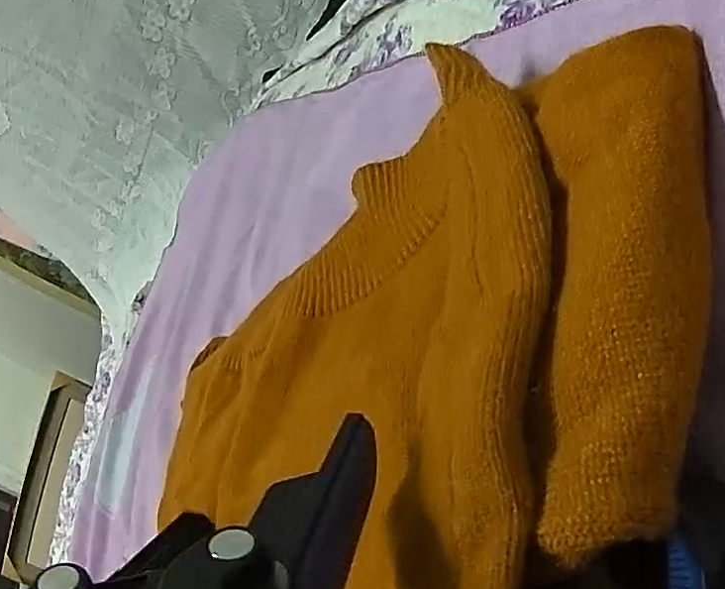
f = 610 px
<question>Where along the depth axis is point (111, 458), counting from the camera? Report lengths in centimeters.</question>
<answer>around 62.5 centimeters</answer>
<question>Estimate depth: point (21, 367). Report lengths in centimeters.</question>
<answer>around 169.9 centimeters</answer>
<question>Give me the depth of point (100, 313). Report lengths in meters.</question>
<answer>around 1.866 meters</answer>
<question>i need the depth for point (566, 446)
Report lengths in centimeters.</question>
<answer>around 8.8 centimeters</answer>
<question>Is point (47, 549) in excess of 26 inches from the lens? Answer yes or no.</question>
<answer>yes</answer>
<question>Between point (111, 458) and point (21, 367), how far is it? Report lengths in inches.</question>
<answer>around 52.9 inches</answer>
